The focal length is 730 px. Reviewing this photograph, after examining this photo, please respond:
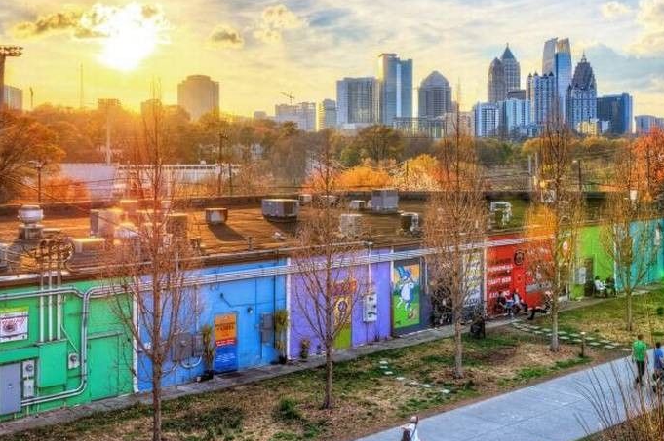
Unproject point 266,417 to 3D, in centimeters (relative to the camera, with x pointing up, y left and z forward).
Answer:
(-457, 148, 1768)

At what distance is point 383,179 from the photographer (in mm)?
65258

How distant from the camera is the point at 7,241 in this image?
2227cm

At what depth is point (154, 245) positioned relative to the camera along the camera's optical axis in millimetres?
15599

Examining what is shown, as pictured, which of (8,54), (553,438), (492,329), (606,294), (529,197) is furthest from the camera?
(8,54)

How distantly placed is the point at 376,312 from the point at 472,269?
3.68 m

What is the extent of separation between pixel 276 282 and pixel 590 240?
55.6ft

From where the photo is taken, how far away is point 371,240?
24968 millimetres

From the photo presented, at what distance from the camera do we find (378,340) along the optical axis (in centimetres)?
2472

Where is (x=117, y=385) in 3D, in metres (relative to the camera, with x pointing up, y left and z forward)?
(-4.11, 5.32, 19.27)

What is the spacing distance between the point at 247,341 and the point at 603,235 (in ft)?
54.5

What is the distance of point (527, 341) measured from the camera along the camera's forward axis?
24.4 metres

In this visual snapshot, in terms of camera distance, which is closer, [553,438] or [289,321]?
[553,438]

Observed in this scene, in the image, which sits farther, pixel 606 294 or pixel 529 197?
pixel 529 197

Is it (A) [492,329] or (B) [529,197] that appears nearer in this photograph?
(A) [492,329]

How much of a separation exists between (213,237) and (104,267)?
6649 millimetres

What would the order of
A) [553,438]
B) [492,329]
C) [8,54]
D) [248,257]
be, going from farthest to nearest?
[8,54] → [492,329] → [248,257] → [553,438]

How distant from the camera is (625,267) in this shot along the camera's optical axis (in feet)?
88.0

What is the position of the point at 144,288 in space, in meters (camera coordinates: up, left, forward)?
(-1.49, 4.13, 16.88)

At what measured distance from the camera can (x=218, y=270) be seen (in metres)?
20.6

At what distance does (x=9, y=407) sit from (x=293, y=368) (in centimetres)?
738

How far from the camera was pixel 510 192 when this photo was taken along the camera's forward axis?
135ft

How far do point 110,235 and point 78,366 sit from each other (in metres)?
3.87
